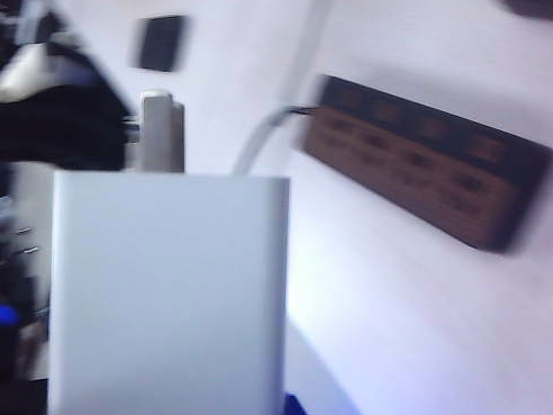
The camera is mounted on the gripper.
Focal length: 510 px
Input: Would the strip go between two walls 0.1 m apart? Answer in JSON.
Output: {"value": true}
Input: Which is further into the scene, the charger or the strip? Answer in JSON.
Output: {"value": "strip"}
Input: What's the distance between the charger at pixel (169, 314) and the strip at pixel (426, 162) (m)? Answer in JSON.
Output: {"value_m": 0.296}
